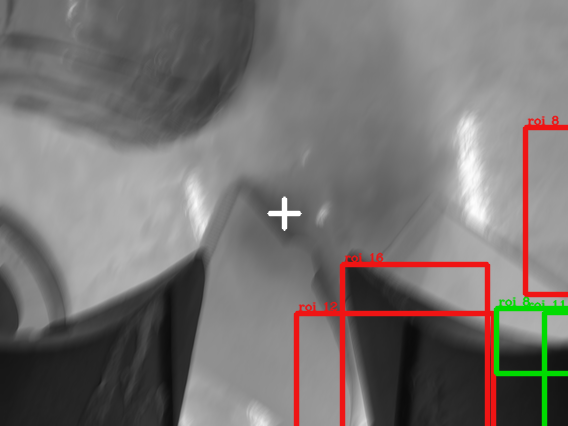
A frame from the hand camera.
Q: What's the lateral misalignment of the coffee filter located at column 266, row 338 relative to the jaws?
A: left 0.5 cm
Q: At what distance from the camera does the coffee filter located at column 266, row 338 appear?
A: 18.4 cm
